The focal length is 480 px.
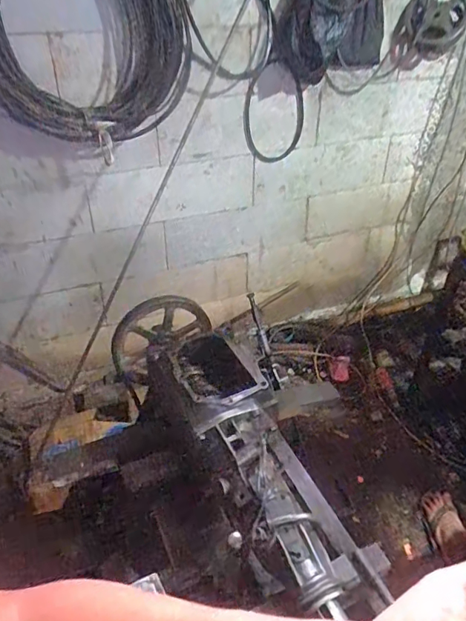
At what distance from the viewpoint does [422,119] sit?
179.0 cm

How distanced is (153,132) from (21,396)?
4.016ft

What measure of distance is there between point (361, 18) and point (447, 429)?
1333 mm

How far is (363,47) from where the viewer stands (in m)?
1.50

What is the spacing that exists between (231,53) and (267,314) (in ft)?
3.30

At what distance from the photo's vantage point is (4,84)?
117.0cm

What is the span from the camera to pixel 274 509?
27.69 inches

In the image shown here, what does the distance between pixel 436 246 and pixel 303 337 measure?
0.75 m

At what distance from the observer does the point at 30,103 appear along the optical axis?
49.12 inches

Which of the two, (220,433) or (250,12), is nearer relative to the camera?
(220,433)

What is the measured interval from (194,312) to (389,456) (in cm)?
101.3

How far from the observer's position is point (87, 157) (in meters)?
1.33

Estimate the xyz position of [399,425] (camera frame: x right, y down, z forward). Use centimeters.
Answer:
(60.0, 41.5, 171.4)

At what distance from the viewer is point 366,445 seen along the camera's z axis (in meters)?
1.75

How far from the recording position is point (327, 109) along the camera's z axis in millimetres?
1586

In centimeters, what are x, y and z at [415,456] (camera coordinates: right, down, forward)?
(61.8, 49.2, 160.8)

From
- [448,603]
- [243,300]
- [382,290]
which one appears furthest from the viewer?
[382,290]

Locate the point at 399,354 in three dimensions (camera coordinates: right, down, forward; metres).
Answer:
(0.687, 0.182, 1.963)

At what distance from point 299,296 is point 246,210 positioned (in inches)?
18.72

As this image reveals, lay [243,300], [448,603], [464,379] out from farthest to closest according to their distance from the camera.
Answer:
[243,300] → [464,379] → [448,603]

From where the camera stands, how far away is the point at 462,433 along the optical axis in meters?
1.57

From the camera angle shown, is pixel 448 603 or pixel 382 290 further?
pixel 382 290
